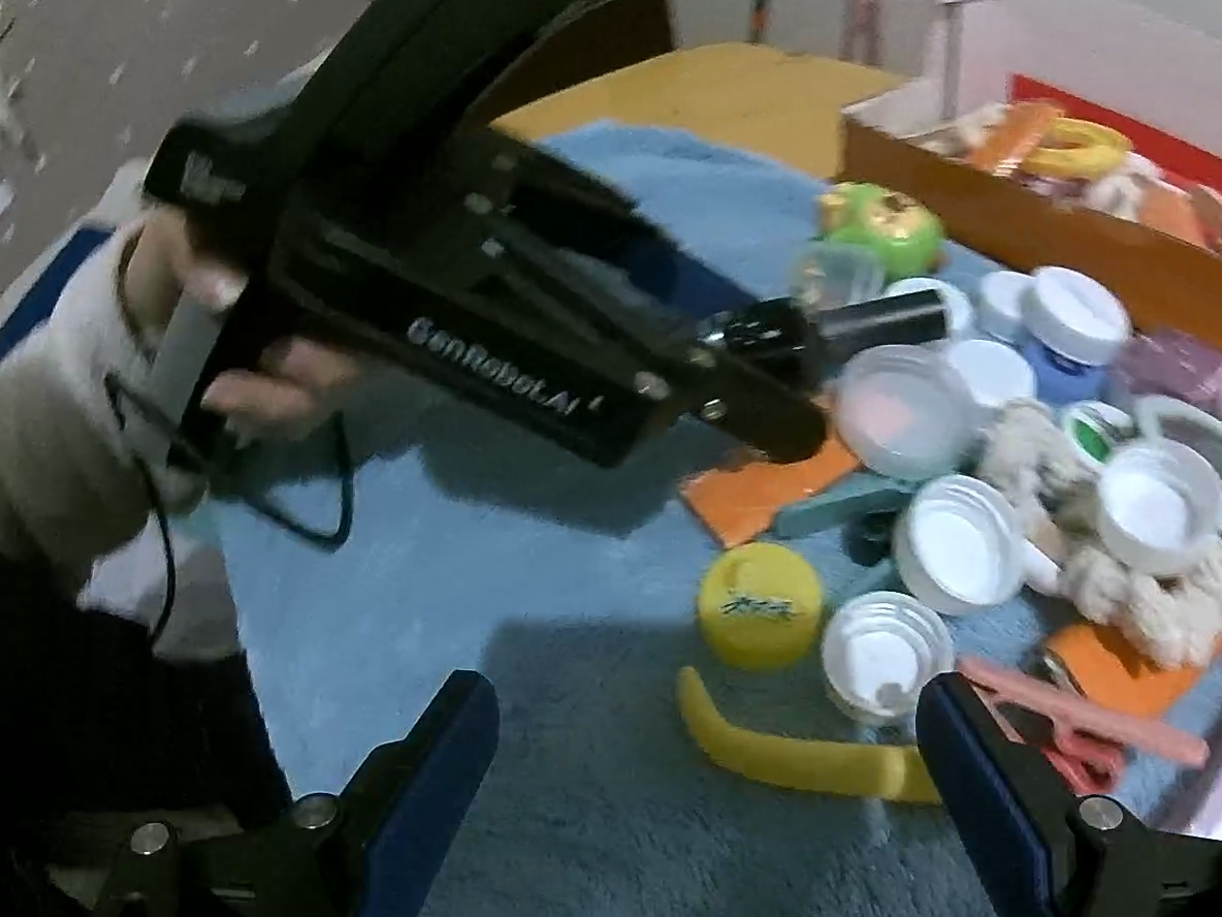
1. Would the box at pixel (x=1125, y=50) be right of centre in a horizontally flipped copy of this image?
A) no
B) yes
A
2. Would a gripper starting at the right edge of the image have less or more risk of hitting the box at pixel (x=1125, y=50) than one at the left edge?
A) more
B) less
A
